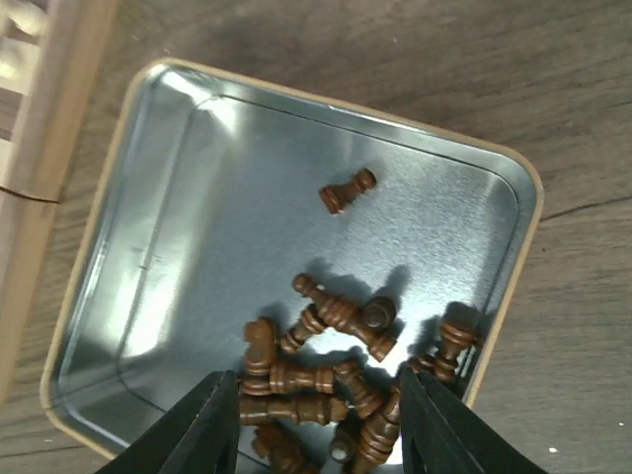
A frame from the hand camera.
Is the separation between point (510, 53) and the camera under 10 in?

Yep.

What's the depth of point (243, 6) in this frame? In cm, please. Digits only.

25

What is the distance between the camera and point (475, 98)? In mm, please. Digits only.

211

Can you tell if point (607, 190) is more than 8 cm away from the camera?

Yep.

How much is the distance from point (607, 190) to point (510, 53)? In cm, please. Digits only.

8

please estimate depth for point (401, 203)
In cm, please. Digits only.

22

